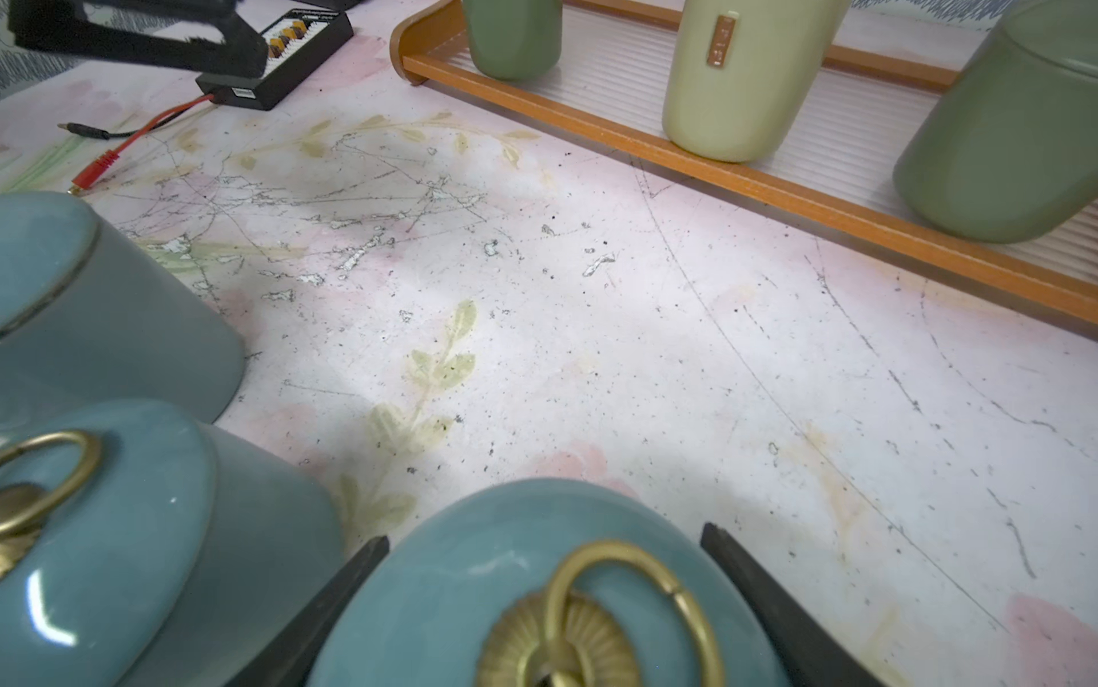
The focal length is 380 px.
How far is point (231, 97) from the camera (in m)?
0.336
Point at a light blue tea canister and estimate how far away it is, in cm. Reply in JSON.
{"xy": [173, 542], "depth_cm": 8.7}
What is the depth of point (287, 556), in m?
0.123
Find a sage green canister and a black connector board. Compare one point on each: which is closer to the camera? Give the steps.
Sage green canister: at (512, 30), depth ≈ 27.2 cm
Black connector board: at (299, 46), depth ≈ 35.9 cm
Compare the depths: 27.2 < 35.9
Closer: sage green canister
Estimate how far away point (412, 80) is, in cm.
33.8
